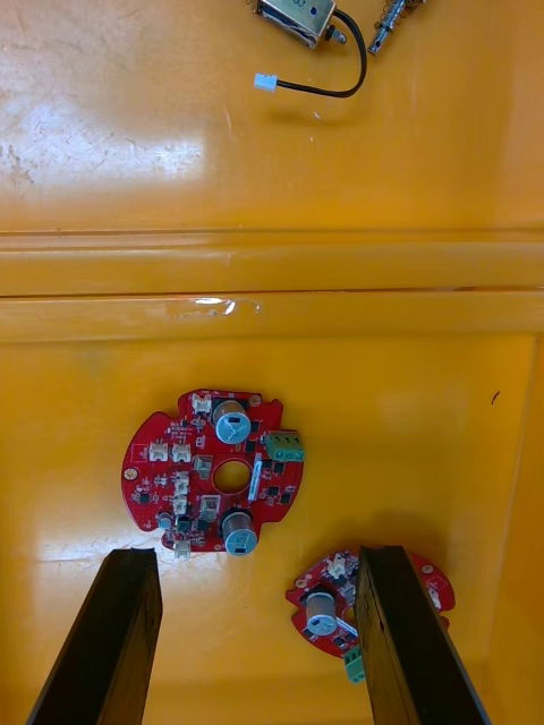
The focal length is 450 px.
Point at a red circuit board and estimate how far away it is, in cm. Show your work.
Pixel: (146, 489)
Edges: (125, 499), (266, 450)
Apparent span = √((266 - 125)² + (499 - 450)²) = 149 px
Real span ≈ 7.4 cm
Distance = focal length · real span / apparent span = 450 · 7.4 / 149 = 22.3 cm
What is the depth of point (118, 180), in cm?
19.7
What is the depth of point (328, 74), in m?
0.190
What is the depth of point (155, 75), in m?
0.187
